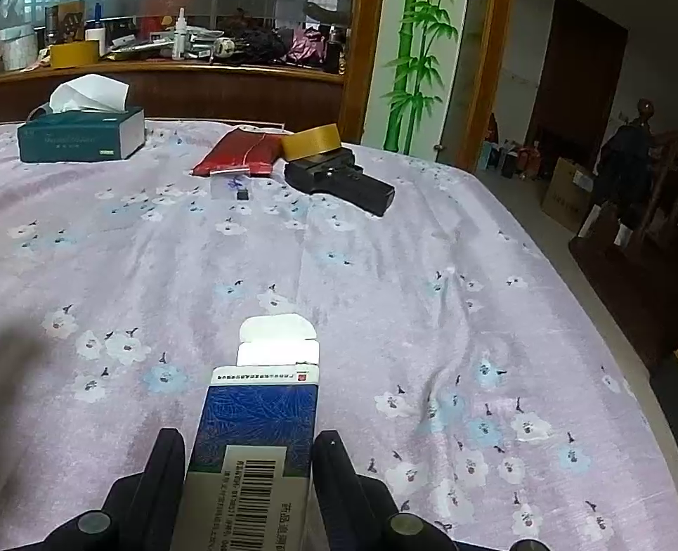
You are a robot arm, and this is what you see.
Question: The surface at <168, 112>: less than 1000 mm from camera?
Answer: yes

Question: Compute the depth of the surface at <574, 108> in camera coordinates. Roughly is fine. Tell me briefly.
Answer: Looks like 3878 mm.

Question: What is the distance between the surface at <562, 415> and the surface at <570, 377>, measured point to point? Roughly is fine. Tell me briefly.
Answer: Just about 42 mm.

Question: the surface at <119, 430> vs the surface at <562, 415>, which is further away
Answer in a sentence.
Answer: That would be the surface at <562, 415>.

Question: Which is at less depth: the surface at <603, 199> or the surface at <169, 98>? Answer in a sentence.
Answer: That would be the surface at <169, 98>.

